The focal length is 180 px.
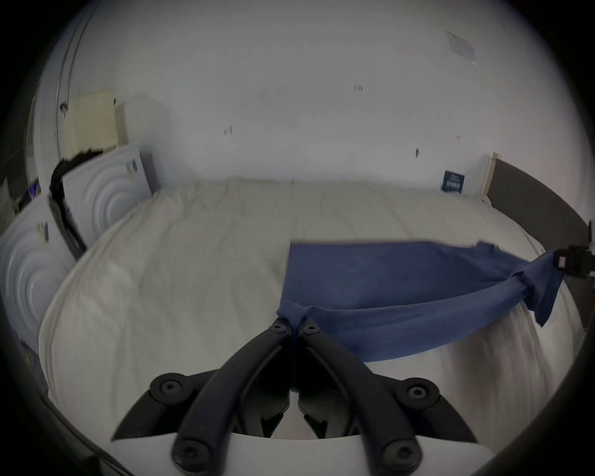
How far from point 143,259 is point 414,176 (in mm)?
1184

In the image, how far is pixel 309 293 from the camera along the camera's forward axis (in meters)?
0.260

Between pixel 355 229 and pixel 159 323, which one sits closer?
pixel 159 323

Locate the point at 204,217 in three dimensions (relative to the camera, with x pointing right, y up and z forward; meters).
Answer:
(-0.285, 0.065, 0.491)

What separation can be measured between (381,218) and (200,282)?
47.9 centimetres

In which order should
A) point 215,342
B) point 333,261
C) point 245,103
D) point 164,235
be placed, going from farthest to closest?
point 245,103 > point 164,235 > point 333,261 > point 215,342

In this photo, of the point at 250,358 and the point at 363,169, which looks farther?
the point at 363,169

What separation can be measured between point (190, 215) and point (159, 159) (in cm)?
80.2

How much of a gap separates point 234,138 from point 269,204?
530 mm

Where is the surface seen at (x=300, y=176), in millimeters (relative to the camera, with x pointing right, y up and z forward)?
(13, 322, 879)

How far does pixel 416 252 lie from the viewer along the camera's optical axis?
328 millimetres

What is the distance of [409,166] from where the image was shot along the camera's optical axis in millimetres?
766

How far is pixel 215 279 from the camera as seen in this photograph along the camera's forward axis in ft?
0.969

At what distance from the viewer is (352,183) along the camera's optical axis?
0.731 m

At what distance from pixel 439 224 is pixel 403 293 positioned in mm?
368

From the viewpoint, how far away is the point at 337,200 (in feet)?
1.888

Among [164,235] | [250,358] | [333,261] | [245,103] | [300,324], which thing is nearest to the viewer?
[250,358]

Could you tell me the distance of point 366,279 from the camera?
0.913 feet

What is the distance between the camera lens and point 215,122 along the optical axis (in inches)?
28.75

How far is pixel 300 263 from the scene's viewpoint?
317 mm

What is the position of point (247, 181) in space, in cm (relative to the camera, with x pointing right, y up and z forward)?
(-23.5, 26.8, 77.4)

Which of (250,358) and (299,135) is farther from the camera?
(299,135)

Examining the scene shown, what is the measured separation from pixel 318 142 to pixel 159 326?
88.8 centimetres
